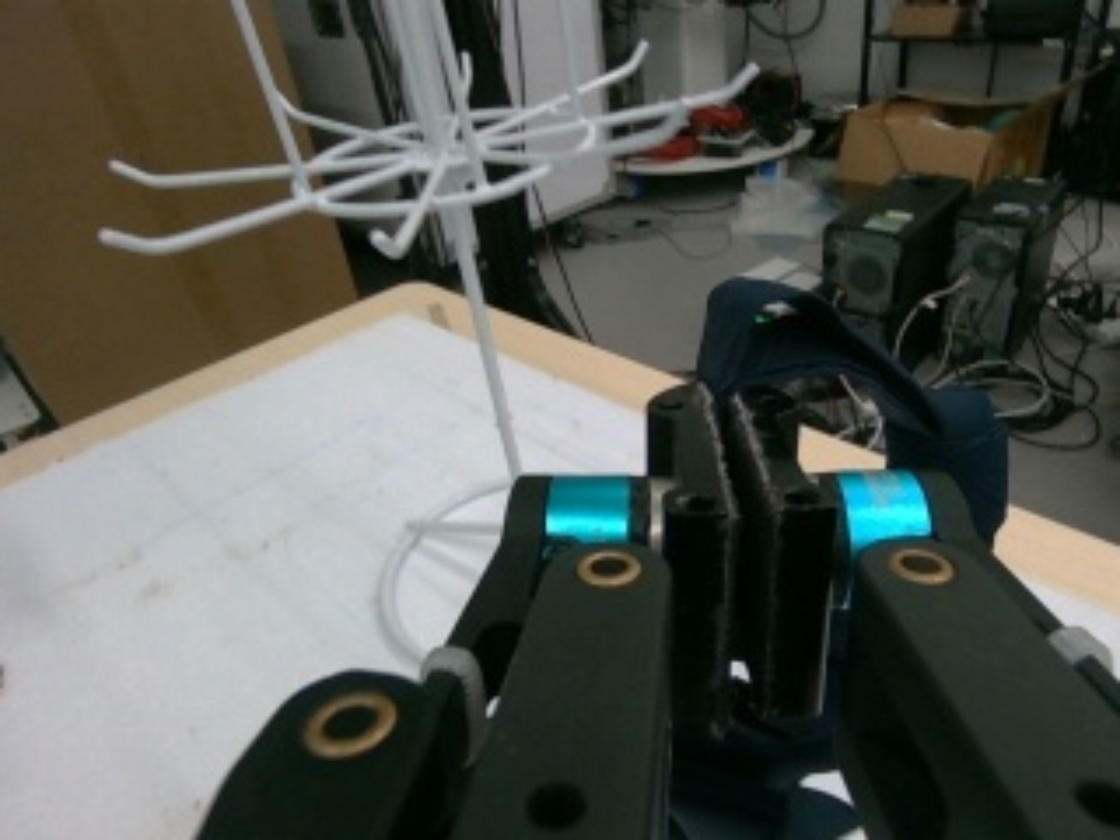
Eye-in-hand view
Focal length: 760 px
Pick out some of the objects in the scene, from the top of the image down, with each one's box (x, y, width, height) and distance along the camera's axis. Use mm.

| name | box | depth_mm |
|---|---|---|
| cardboard box | [836, 80, 242, 109] | 2219 |
| black computer tower | [822, 175, 151, 189] | 1481 |
| black computer tower | [945, 175, 123, 185] | 1527 |

